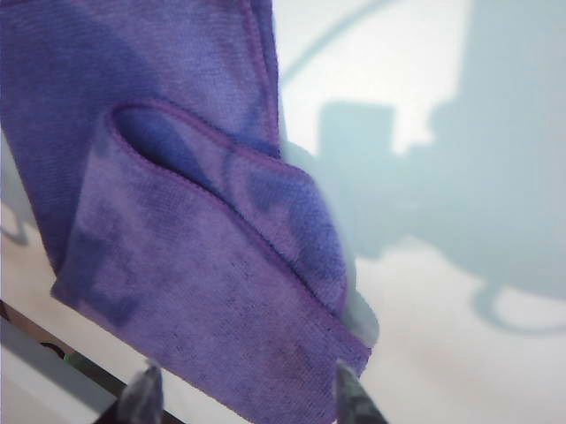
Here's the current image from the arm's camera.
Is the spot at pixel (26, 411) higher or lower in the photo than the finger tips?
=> lower
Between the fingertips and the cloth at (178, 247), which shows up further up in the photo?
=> the cloth at (178, 247)
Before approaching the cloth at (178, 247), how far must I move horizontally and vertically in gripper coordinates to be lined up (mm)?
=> left by 46 mm, down by 34 mm
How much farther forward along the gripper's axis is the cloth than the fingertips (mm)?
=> 92 mm
